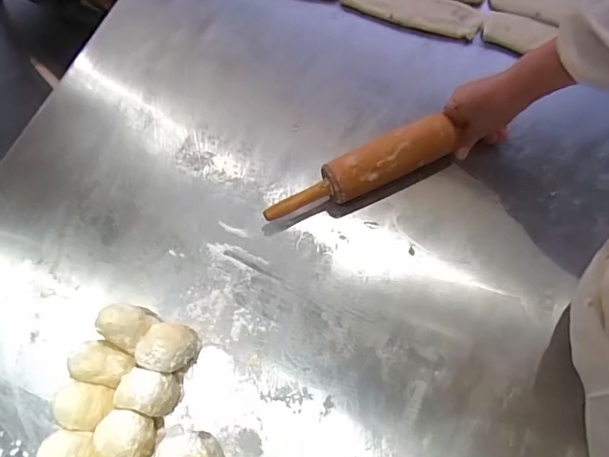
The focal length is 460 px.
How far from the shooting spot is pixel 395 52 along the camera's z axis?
68.3 centimetres

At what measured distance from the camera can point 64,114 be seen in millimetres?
679

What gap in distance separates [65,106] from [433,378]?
2.057ft

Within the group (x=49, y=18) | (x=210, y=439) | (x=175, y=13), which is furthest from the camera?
(x=49, y=18)

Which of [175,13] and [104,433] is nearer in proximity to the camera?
[104,433]

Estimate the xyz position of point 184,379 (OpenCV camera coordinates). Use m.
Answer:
(-0.135, 0.170, 0.521)

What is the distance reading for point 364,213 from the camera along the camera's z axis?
0.587m

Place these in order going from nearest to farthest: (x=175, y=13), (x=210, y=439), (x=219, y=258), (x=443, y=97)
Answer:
(x=210, y=439), (x=219, y=258), (x=443, y=97), (x=175, y=13)

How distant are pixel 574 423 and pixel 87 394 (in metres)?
0.518

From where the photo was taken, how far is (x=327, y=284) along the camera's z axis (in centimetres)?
55.8

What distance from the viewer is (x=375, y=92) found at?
67.3cm

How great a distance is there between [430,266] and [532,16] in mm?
414

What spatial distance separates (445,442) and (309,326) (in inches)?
7.47

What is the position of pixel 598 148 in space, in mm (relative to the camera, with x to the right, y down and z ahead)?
(386, -104, 609)

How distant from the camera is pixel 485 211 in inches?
22.92

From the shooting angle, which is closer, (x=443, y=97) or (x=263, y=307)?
(x=263, y=307)

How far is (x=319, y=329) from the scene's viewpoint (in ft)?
1.758

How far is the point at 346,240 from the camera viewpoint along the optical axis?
0.575m

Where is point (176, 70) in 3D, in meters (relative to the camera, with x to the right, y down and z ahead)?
(-0.193, -0.239, 0.701)

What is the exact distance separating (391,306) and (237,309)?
18.2cm

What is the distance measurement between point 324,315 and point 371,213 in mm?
142

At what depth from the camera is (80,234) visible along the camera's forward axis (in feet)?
1.969

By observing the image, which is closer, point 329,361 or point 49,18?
point 329,361
